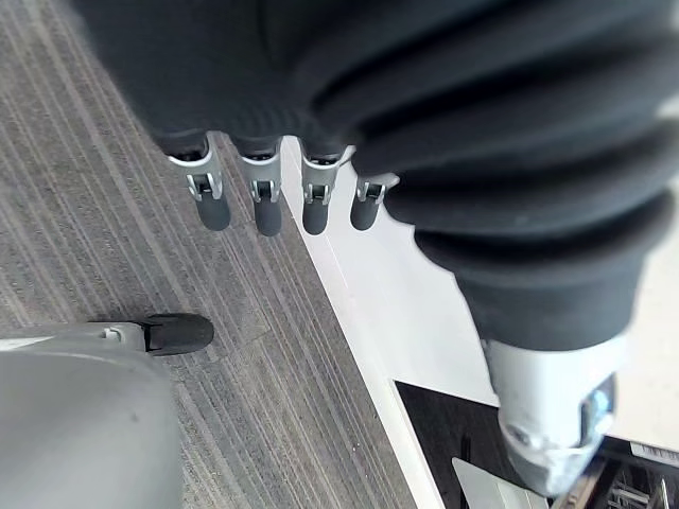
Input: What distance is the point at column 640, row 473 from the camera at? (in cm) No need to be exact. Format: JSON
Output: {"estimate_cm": 35}
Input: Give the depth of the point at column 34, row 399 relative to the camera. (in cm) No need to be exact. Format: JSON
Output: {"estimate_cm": 15}
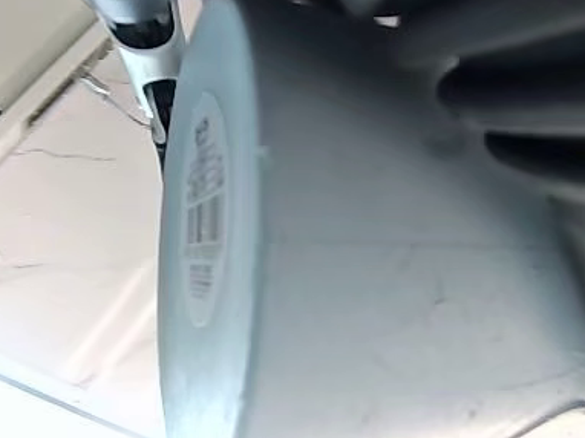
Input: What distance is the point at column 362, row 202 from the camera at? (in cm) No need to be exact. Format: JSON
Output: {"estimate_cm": 7}
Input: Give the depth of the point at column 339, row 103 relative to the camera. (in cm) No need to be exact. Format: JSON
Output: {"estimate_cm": 7}
